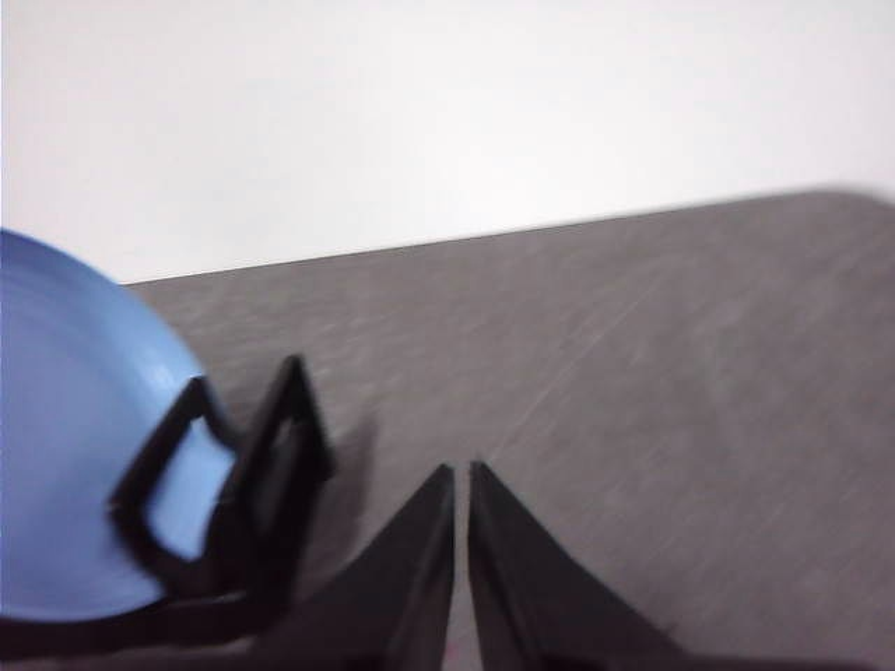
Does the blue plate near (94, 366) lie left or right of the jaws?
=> Left.
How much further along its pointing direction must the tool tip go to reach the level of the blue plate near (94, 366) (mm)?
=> 211 millimetres.
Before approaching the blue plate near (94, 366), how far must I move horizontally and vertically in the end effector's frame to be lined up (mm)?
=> Left by 198 millimetres, down by 69 millimetres.
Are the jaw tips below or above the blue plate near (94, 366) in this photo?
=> Below.
